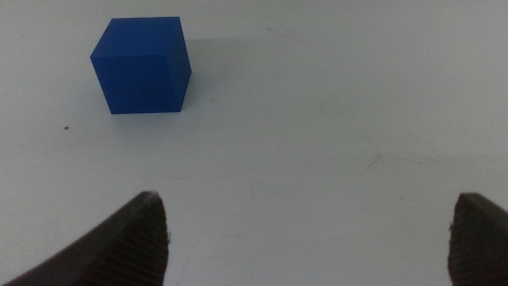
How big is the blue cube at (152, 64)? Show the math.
Real size ≈ 7.2 cm
Edges: (93, 66), (189, 64)
Size in the image = √((189 − 93)² + (66 − 64)²) = 96 px
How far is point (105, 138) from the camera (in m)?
0.331
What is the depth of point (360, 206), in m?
0.277
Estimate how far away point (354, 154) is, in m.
0.310
